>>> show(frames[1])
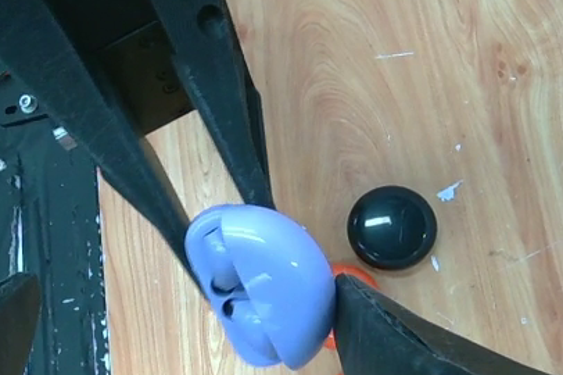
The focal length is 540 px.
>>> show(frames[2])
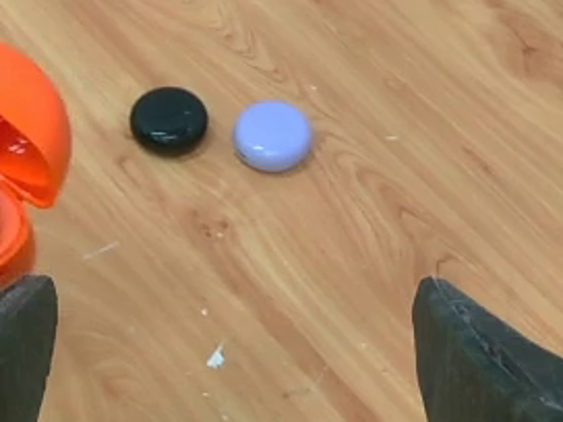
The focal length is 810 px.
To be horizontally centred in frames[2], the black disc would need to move right.
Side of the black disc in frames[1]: right.
